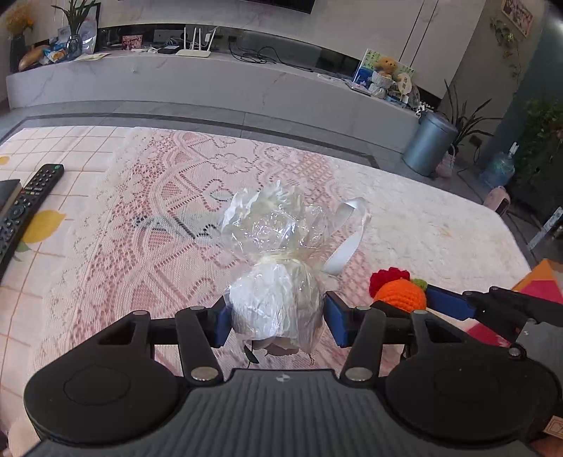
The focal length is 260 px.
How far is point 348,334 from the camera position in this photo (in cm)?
9.9

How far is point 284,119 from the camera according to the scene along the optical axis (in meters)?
1.490

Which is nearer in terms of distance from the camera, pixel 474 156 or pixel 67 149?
pixel 67 149

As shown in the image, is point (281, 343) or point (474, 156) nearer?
point (281, 343)

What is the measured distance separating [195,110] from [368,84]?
44.21 inches

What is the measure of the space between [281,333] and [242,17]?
174.0cm

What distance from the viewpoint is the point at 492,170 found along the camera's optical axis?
185.3 cm

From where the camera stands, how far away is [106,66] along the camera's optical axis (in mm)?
1066

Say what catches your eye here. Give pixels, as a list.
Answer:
- lace tablecloth (169,225)

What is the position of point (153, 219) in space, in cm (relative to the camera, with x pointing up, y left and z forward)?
(2.1, 14.5, 26.8)

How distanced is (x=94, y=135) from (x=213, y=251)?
1.081 ft

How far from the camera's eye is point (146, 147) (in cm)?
35.1

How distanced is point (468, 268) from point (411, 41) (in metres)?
1.731

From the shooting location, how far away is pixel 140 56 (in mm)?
1081

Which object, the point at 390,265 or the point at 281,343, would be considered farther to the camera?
the point at 390,265

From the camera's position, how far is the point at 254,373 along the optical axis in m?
0.060

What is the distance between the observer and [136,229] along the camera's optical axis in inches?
10.02

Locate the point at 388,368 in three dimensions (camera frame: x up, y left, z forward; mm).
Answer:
(-113, -91, 196)
